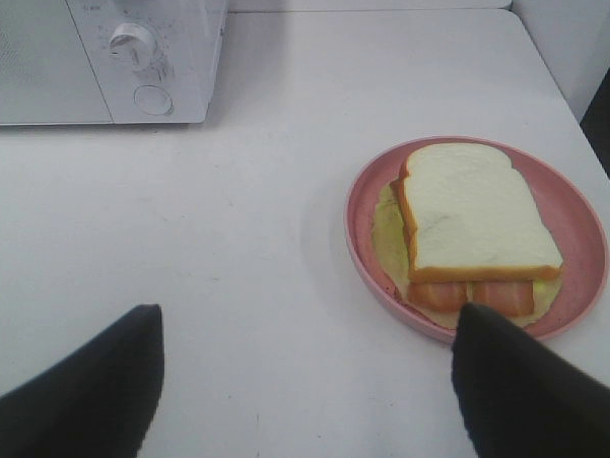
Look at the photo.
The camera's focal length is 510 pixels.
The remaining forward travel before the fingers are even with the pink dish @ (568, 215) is 12 inches.
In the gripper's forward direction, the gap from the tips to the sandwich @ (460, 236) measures 10 inches.
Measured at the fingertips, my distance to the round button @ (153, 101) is 17 inches.
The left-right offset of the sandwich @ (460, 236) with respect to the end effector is 5 inches to the right.
